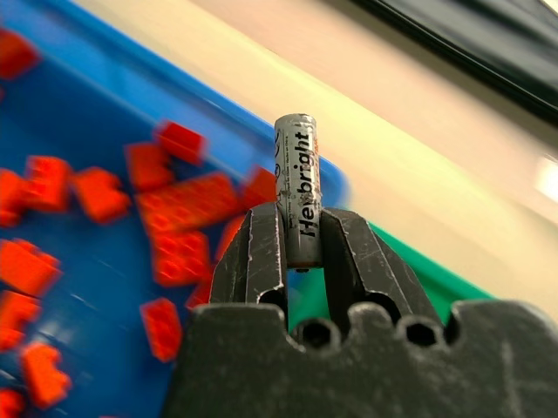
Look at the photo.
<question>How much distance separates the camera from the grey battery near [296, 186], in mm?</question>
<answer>112 mm</answer>
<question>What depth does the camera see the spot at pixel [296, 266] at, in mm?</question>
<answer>101 mm</answer>
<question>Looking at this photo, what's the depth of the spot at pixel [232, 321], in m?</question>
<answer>0.061 m</answer>
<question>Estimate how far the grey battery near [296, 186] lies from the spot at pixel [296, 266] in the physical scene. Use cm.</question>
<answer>2.6 cm</answer>
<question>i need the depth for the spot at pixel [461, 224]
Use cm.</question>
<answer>28.8 cm</answer>
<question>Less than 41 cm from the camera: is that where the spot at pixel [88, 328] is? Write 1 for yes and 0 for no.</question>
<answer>1</answer>
